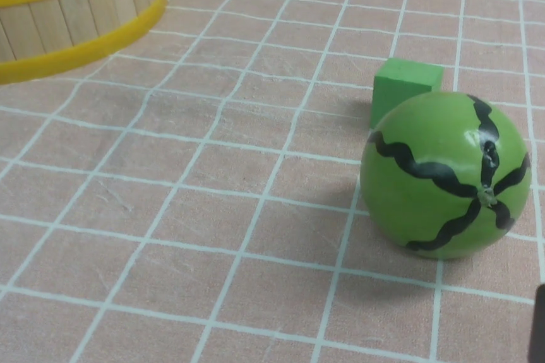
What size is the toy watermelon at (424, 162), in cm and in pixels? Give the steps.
Actual size ≈ 7.1 cm
Edge pixels: (371, 133), (519, 215)
Apparent size = √((519 − 371)² + (215 − 133)²) = 169 px
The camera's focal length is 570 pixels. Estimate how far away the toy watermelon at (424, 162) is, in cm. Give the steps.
Distance from the camera = focal length × actual size / apparent size = 570 × 7.1 / 169 = 23.9 cm
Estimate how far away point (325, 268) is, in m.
0.27
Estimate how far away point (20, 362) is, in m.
0.24
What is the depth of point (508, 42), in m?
0.43
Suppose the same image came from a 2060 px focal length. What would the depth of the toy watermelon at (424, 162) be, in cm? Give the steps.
Distance from the camera = focal length × actual size / apparent size = 2060 × 7.1 / 169 = 86.5 cm
